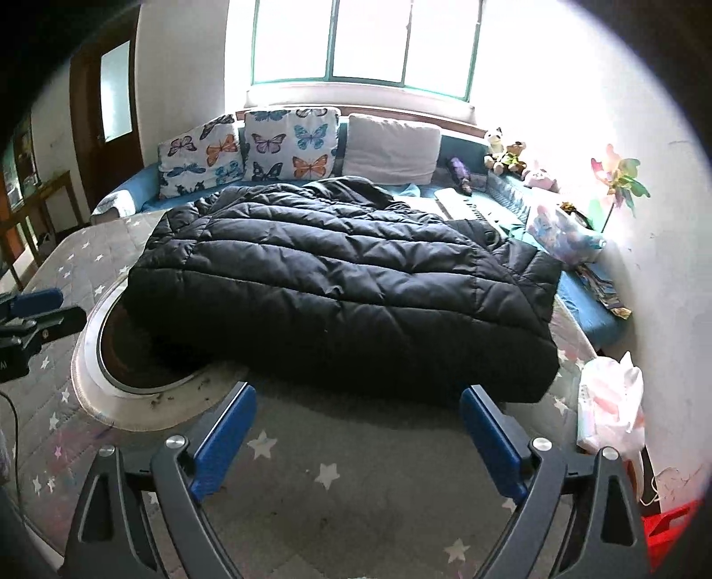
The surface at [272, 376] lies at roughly 0.223 metres from the camera.
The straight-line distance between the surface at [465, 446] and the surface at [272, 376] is 0.174 metres.
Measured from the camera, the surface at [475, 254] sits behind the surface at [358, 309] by 0.039 metres.
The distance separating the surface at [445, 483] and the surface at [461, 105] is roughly 3.167 metres.
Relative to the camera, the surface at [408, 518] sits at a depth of 0.144 metres.
